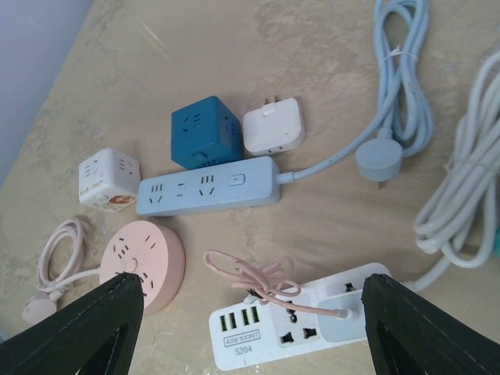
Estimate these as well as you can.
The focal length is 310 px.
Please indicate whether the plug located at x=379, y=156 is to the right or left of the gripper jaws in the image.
right
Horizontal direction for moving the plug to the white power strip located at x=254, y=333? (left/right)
left
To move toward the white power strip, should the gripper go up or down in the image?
down
